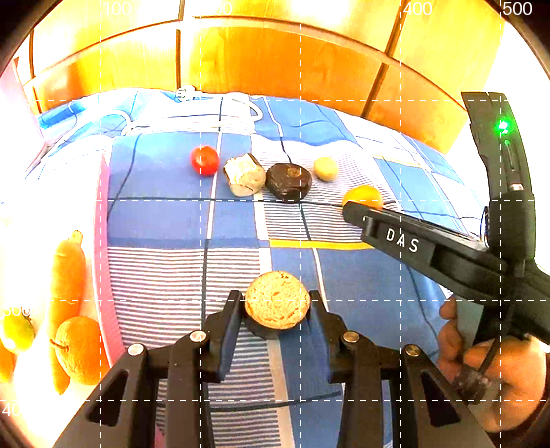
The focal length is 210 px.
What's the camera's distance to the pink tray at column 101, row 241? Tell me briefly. Roughly 11.2 cm.
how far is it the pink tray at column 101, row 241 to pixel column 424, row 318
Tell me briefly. Roughly 25.4 cm in a straight line.
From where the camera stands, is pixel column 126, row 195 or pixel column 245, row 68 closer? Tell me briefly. Pixel column 126, row 195, I think.
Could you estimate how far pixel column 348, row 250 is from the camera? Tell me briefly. The depth is 16.4 cm.
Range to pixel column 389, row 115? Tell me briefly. It's about 37.5 cm away.
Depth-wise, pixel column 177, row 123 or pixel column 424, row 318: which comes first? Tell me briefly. Closer: pixel column 424, row 318
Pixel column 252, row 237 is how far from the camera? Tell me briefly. About 15.7 cm from the camera.
